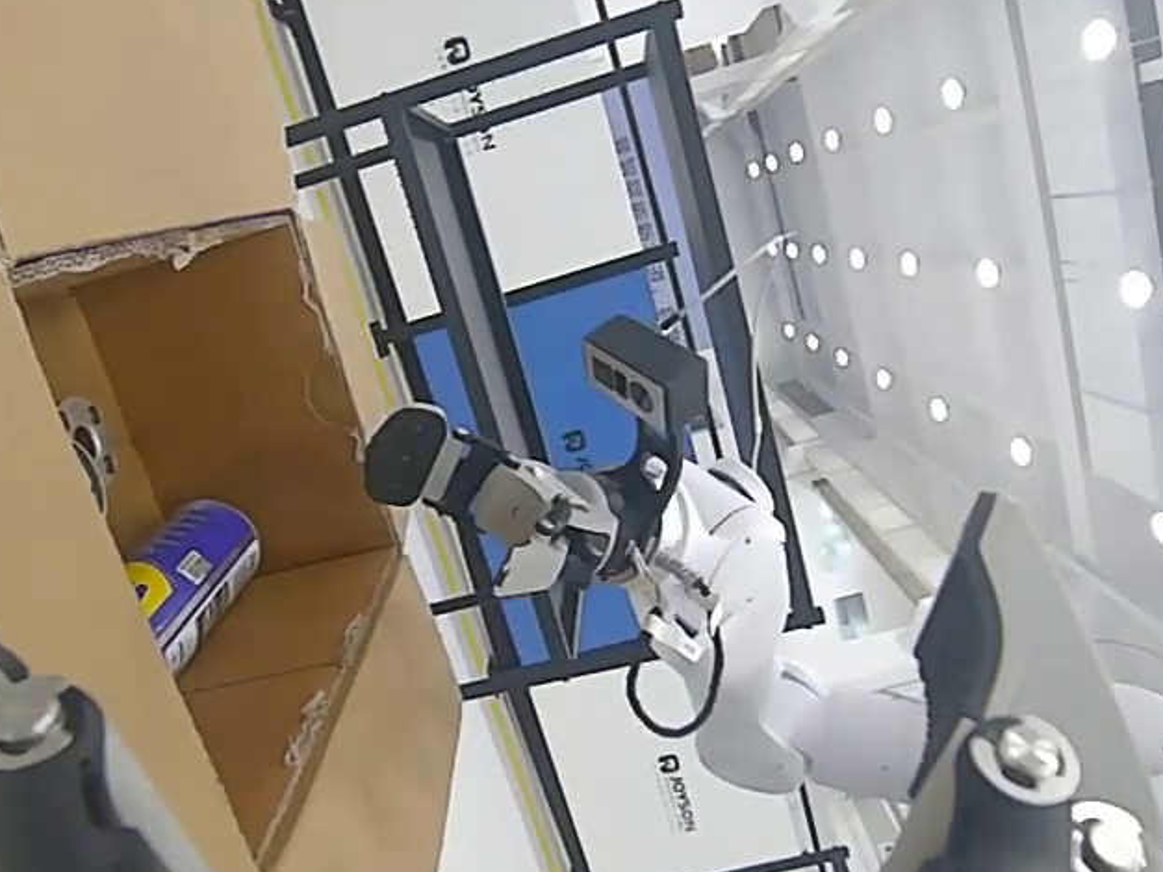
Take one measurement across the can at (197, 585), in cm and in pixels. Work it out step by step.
Physical size ≈ 6.1 cm
Edges: (143, 545), (228, 608)
Size in pixels = √((228 - 143)² + (608 - 545)²) = 106 px
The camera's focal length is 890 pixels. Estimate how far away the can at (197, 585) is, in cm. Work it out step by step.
Distance = focal length · physical size / size in pixels = 890 · 6.1 / 106 = 51.2 cm
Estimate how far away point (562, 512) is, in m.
0.47
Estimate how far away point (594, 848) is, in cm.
373.8
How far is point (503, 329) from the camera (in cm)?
142.6
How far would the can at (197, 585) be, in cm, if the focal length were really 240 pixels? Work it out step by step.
Distance = focal length · physical size / size in pixels = 240 · 6.1 / 106 = 13.8 cm
